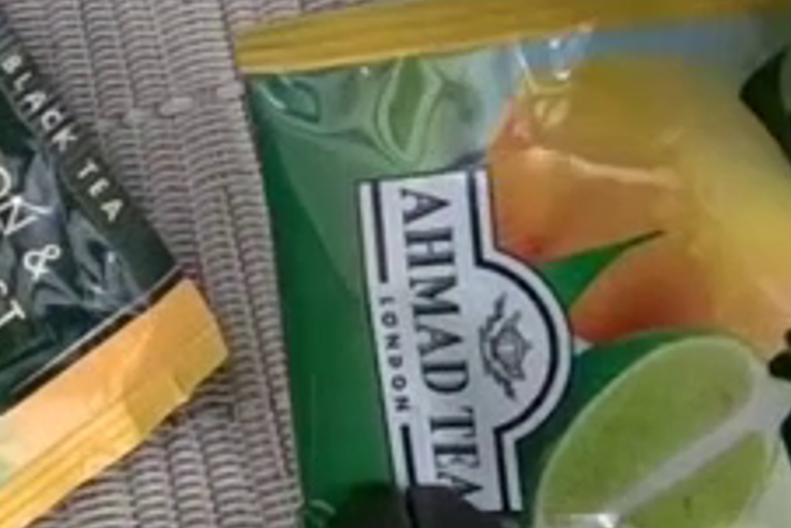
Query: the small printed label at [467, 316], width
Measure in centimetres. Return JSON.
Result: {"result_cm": 1.6}
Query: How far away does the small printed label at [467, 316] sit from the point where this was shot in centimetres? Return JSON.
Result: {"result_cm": 9.7}
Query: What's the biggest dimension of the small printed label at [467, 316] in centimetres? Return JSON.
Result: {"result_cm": 2.9}
